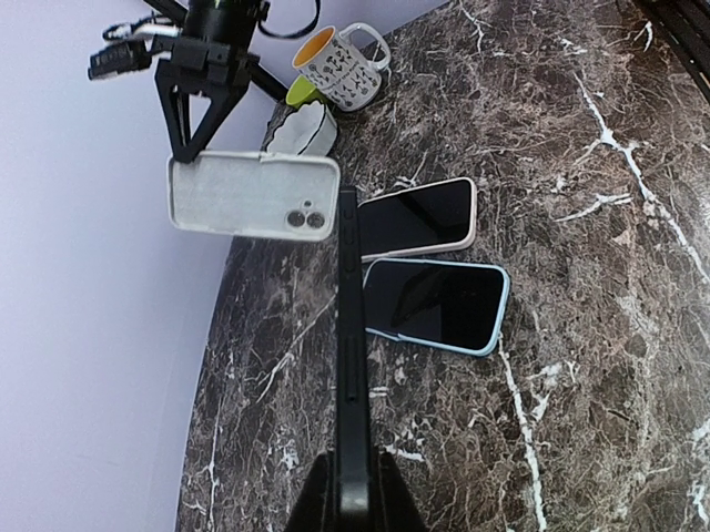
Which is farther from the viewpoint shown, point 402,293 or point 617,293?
point 402,293

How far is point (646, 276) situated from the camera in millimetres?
217

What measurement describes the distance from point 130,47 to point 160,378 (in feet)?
1.59

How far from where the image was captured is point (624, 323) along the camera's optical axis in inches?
8.61

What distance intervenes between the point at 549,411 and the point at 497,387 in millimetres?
47

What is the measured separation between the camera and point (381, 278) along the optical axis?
376 mm

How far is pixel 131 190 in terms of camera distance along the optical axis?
564 mm

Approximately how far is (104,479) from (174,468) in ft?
0.40

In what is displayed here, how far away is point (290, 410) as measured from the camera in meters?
0.40

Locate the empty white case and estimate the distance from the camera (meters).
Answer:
(252, 195), 0.314 meters

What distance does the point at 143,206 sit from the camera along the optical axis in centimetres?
57.7

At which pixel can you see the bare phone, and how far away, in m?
(427,304), 0.327 m

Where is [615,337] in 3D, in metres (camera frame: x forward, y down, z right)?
(0.220, 0.049, 0.190)

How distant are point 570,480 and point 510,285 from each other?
161 millimetres

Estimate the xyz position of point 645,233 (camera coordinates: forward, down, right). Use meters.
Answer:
(0.227, -0.026, 0.228)

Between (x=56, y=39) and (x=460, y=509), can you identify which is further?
(x=56, y=39)

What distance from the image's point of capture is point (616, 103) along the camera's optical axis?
0.28 meters

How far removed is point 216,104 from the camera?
0.849ft
